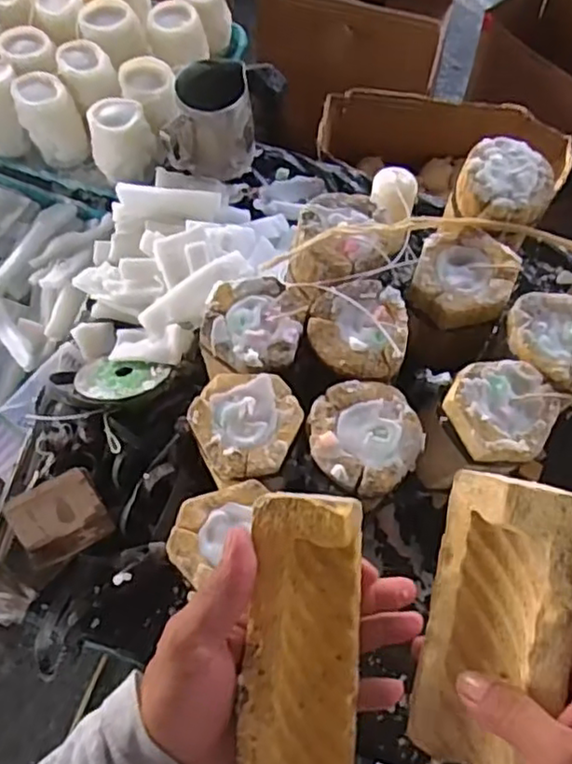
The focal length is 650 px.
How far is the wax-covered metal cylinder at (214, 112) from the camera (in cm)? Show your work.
Endpoints: (210, 59), (210, 178)
True size: about 14.0 cm
Size in the image = 178 - 59 = 119 px
Distance = focal length * true size / size in the image = 650 * 14.0 / 119 = 76.5 cm
